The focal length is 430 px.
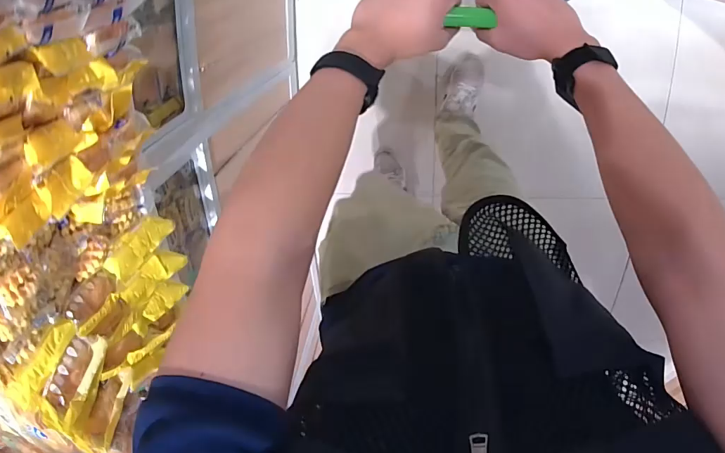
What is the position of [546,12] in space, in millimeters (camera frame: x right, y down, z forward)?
(173, -207, 355)

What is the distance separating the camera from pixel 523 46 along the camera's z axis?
382 millimetres

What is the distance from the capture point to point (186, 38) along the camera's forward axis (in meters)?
0.632

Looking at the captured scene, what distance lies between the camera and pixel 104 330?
0.472 metres

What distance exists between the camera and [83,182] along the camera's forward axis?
15.92 inches

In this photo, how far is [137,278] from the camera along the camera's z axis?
0.533m

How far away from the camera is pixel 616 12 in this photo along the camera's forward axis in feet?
3.299

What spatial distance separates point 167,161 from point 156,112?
82 mm

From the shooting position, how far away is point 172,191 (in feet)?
2.215

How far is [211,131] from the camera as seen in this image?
75.2 centimetres

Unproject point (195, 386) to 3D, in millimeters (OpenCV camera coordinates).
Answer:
(-89, 84, 203)

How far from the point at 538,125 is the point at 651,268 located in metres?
0.902

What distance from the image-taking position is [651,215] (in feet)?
0.842

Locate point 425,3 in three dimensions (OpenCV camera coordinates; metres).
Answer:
(0.055, -0.213, 0.373)
